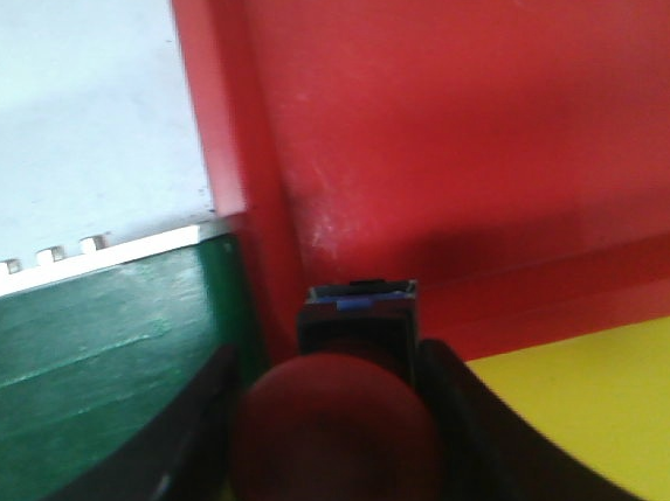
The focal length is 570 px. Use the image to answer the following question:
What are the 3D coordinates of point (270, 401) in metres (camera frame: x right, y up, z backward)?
(-0.010, -0.024, -0.091)

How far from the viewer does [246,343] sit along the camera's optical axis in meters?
0.177

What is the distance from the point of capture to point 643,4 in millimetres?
227

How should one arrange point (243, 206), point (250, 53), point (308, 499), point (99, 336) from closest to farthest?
point (308, 499) → point (99, 336) → point (243, 206) → point (250, 53)

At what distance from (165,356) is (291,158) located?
98mm

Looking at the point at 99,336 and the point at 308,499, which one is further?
the point at 99,336

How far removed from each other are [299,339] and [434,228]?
128 millimetres

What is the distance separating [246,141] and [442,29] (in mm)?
91

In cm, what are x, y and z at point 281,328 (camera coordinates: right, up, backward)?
(-2.0, -2.9, -21.3)

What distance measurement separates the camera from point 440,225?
0.233m

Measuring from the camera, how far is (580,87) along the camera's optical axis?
0.751 feet

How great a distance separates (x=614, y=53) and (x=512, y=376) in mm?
135

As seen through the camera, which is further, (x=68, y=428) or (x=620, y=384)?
(x=620, y=384)

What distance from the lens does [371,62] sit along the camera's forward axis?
0.754ft

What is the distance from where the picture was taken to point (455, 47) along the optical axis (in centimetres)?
22.9

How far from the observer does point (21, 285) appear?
0.168m

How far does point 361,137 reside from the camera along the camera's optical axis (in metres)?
0.232
